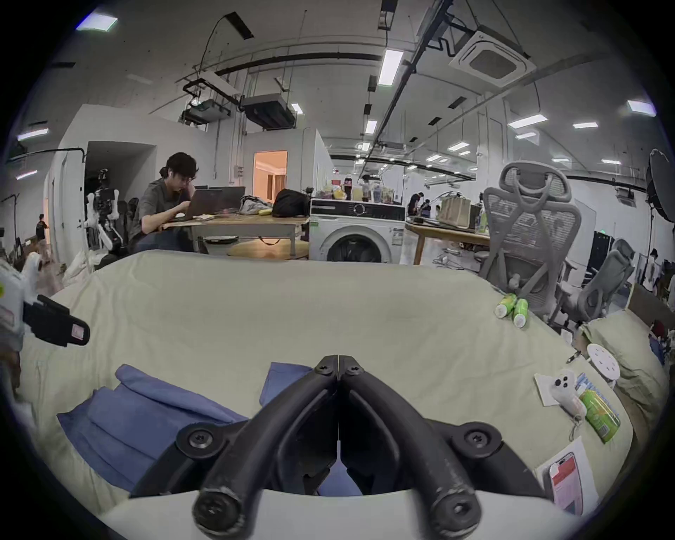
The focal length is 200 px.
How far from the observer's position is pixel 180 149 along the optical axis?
3.385 m

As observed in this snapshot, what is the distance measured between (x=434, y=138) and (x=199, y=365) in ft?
28.935

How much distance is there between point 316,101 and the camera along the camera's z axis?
517.9 cm

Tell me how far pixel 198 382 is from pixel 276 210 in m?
1.031

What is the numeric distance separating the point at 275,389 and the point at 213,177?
646.7cm

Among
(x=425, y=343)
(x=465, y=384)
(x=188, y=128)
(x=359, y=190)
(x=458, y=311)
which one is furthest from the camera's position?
(x=188, y=128)

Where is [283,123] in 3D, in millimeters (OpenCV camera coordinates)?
(-1535, -4223, 4604)

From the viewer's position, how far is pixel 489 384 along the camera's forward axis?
25.3 cm

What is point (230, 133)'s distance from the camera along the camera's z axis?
4350mm

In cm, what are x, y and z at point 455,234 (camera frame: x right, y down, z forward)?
(74.4, -22.7, 110.5)

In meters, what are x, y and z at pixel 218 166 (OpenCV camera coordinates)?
(-3.469, -3.033, 4.662)

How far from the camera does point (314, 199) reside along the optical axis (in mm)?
1148

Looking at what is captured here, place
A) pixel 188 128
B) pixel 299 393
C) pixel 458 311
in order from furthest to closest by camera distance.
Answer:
pixel 188 128
pixel 458 311
pixel 299 393

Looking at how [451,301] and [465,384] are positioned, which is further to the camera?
[451,301]

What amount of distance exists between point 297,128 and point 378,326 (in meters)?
6.444

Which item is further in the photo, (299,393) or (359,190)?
(359,190)

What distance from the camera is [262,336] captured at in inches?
14.70

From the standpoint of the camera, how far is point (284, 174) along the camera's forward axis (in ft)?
17.857

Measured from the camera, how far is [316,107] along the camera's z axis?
5.367 meters

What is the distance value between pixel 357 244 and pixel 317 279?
24.31 inches

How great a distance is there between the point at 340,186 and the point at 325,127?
650.1 centimetres

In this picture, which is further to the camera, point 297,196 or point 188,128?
point 188,128

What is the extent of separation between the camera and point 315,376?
84 mm
